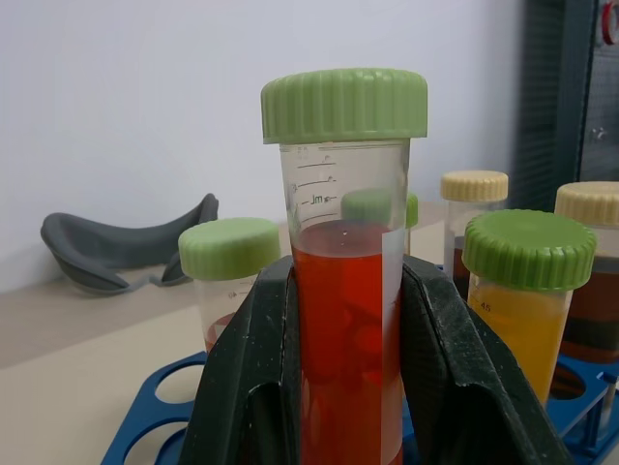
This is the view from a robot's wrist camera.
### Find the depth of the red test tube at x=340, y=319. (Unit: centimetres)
7.6 centimetres

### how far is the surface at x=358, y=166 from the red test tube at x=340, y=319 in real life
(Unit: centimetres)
3.0 centimetres

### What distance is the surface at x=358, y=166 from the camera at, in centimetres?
7.0 centimetres

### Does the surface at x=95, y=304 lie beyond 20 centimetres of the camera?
Yes

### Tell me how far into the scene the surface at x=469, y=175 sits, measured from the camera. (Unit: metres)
0.209 metres

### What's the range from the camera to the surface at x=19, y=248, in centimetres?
42.2 centimetres

